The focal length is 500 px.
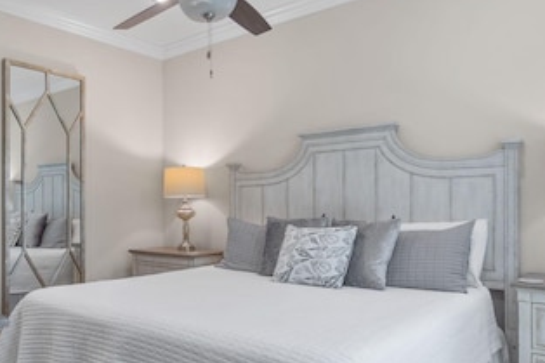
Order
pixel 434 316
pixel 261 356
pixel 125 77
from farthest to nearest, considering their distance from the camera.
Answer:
1. pixel 125 77
2. pixel 434 316
3. pixel 261 356

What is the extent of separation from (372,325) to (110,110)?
10.9 ft

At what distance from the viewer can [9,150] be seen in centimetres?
354

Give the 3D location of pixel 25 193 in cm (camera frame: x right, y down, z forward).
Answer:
(-194, 9, 366)

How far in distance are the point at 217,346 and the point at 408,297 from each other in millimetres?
1206

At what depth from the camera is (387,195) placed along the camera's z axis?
3.61 metres

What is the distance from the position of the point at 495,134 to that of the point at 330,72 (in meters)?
1.23

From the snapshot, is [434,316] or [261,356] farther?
[434,316]

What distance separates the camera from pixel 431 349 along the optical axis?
6.63 ft

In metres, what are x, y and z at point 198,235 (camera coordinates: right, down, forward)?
(-0.71, 0.51, 4.65)

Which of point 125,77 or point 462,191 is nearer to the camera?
point 462,191

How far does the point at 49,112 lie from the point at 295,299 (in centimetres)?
264

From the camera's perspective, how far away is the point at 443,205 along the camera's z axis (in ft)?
11.2

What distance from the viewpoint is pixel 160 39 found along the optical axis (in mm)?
4677

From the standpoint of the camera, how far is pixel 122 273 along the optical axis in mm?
4465

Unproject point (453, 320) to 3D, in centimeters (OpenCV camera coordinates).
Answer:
(77, 62, 235)

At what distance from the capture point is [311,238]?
3.10m

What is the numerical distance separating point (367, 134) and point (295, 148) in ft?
2.02

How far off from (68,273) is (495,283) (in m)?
3.12

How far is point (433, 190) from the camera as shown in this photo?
347 cm

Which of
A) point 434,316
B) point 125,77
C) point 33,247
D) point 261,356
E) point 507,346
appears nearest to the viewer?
point 261,356

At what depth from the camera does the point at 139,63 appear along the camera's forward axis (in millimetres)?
4765

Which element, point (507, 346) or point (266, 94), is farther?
point (266, 94)
